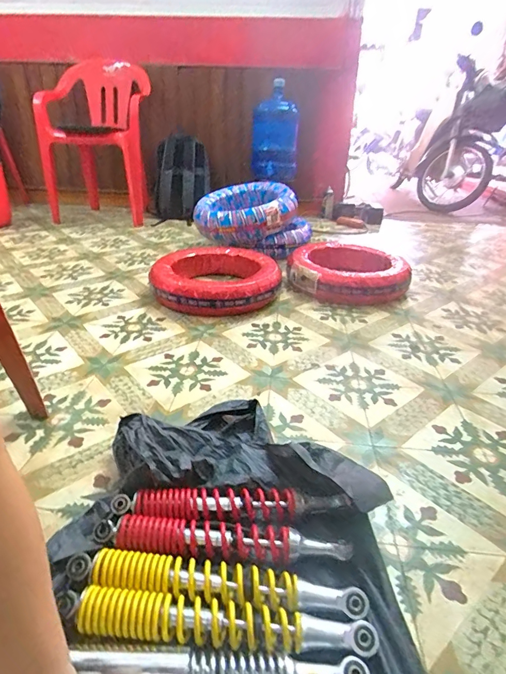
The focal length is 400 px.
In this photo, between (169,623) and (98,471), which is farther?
(98,471)

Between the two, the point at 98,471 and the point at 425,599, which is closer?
the point at 425,599

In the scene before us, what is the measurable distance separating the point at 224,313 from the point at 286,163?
4.175 feet

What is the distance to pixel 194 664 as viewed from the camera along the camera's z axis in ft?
1.357

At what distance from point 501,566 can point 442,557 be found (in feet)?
0.247

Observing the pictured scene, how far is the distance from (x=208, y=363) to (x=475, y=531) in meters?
0.639

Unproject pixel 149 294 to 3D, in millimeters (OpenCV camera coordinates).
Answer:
(-354, -144, 1377)

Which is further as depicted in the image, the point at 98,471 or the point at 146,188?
the point at 146,188

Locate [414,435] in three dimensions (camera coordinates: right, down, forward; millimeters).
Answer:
(310, 190, 773)

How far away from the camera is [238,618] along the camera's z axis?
1.513 ft

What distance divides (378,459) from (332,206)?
2005 millimetres

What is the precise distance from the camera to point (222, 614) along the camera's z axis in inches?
18.08

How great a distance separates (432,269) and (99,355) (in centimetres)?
132.0

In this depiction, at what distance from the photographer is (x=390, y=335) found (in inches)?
44.73

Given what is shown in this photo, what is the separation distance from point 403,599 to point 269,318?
831mm

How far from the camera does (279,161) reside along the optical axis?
6.978ft

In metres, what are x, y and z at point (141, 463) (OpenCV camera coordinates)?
(-0.173, 0.195, 0.623)

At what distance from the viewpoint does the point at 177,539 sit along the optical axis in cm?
53.9

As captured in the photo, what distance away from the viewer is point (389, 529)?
59.0 cm

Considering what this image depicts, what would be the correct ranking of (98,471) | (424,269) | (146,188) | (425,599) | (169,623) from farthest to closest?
(146,188)
(424,269)
(98,471)
(425,599)
(169,623)

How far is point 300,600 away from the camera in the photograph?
1.568 feet

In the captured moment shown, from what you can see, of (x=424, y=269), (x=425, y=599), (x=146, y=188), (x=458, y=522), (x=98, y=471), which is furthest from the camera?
(x=146, y=188)

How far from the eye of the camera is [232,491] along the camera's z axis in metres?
0.603
